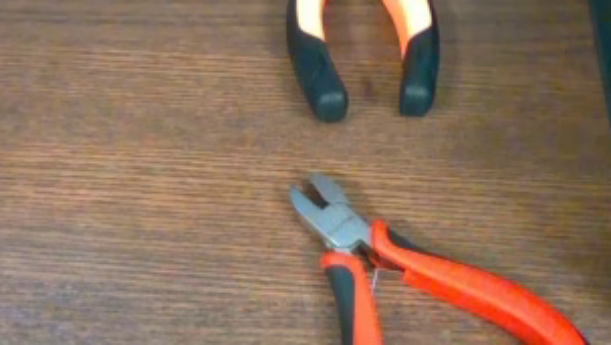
depth of point (462, 85)
I need it in inches. Digits only. 10
Give me the range from the camera to point (343, 303). I need it in inches. Digits only. 8
Depth ordering question: point (279, 43) in front of point (190, 220) relative to the camera? No
I need to know if point (198, 237) is closer than 20 inches to the camera. Yes
